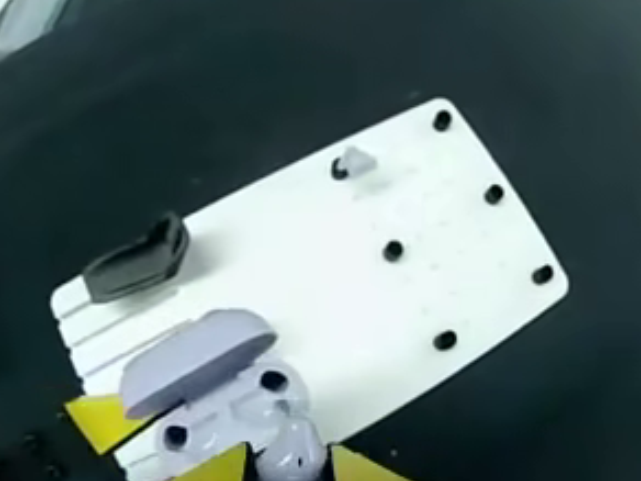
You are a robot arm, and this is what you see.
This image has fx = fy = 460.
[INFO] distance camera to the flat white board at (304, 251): 27.1 centimeters.
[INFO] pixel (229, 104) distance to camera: 31.1 centimeters.
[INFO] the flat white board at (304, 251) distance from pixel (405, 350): 8.2 centimeters.
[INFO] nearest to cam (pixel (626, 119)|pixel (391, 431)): Pixel (391, 431).
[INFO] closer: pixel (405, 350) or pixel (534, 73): Pixel (405, 350).
